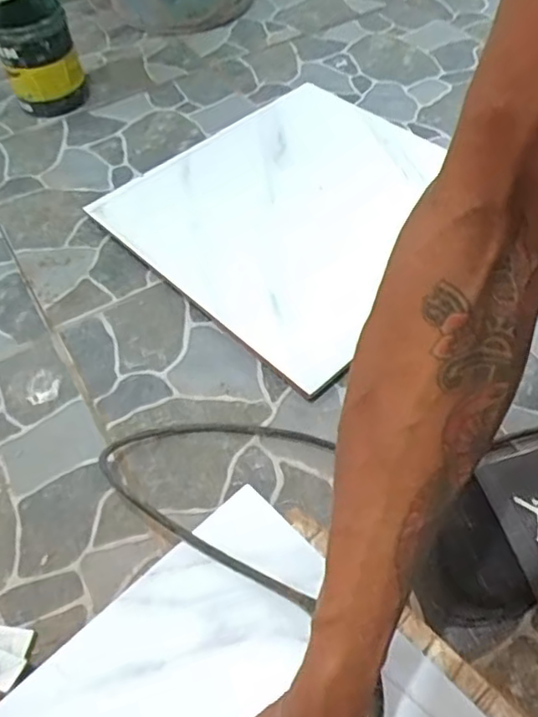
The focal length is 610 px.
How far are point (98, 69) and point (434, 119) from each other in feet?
1.930

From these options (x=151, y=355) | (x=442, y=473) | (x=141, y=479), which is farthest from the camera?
(x=151, y=355)

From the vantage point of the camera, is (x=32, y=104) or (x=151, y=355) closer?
(x=151, y=355)

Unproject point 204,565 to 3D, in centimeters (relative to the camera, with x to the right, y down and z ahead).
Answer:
(-4.9, 15.9, 46.6)

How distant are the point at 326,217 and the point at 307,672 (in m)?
0.599

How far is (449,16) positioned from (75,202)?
75.4 centimetres

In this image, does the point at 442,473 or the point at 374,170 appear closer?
the point at 442,473

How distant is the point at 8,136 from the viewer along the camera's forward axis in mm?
927

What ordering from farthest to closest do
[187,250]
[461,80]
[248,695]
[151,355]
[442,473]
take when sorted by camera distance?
[461,80] → [187,250] → [151,355] → [248,695] → [442,473]

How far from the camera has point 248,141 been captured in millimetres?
809

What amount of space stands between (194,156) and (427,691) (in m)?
0.668

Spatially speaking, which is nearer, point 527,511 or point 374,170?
point 527,511

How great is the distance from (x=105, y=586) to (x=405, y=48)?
3.083ft

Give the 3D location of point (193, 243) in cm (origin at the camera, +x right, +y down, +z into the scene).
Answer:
(-9.3, -14.3, 75.7)

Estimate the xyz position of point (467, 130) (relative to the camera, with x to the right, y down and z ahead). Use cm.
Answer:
(8.3, -9.5, 24.8)

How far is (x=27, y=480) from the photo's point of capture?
1.861 ft

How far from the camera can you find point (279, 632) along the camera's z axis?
0.431 m

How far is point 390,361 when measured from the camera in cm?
27.7

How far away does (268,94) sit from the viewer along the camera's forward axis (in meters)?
0.949

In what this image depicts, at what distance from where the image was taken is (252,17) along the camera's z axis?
3.669ft

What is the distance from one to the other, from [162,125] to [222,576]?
0.691 m

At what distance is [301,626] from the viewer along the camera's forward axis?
428 millimetres

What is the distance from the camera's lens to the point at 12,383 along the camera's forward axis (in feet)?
2.063
